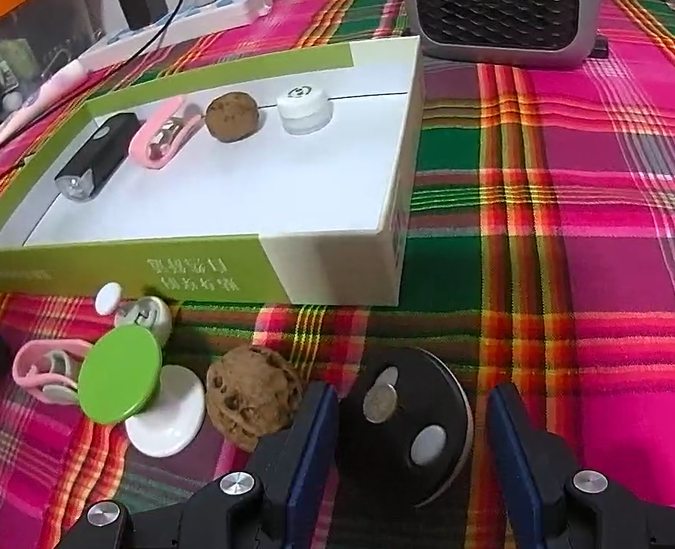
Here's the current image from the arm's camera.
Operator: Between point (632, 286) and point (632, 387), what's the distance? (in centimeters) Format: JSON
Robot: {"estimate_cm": 3.8}
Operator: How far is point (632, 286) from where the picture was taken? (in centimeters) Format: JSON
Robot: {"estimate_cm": 13.1}
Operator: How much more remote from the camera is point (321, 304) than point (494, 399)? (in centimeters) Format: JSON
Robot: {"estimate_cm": 5.1}
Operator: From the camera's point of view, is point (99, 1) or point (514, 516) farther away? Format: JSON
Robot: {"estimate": "point (99, 1)"}
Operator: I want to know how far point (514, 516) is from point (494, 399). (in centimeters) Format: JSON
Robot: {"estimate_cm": 3.3}
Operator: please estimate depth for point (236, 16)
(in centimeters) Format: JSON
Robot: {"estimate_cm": 40.5}
